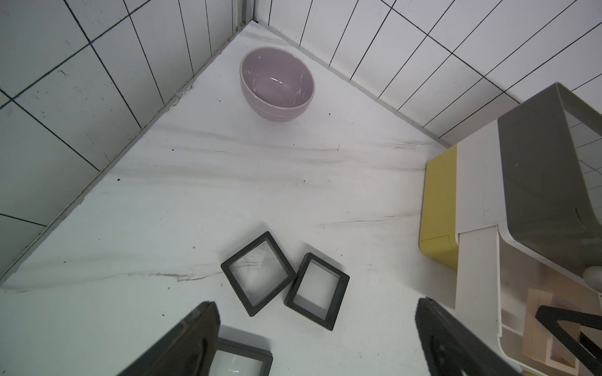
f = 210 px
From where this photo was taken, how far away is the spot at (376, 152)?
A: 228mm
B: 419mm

B: 419mm

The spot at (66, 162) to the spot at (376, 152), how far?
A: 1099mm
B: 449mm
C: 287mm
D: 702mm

B: 449mm

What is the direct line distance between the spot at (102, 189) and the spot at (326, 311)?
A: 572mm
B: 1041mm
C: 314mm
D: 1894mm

C: 314mm

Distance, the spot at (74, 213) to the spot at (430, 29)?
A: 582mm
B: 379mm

A: 582mm

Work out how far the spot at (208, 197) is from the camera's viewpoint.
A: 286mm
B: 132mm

A: 286mm

